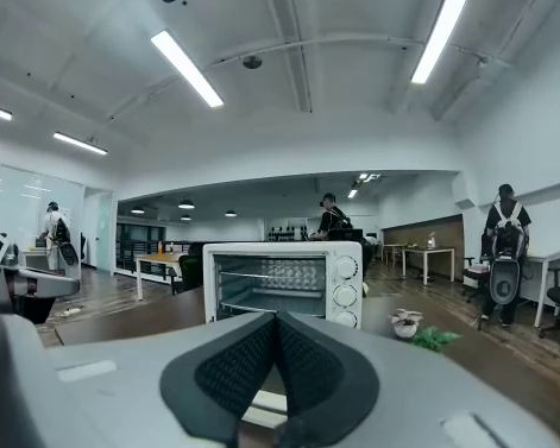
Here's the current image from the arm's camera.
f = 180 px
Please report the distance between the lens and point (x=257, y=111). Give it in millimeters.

Maybe 3088 millimeters.

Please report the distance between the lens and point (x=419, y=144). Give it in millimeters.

Maybe 2483 millimeters.

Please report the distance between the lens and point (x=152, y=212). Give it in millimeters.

Maybe 4746 millimeters.

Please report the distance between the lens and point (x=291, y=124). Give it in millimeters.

Maybe 2999 millimeters.

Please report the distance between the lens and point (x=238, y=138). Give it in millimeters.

Maybe 3195 millimeters.

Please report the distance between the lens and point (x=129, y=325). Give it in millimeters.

Maybe 433 millimeters.

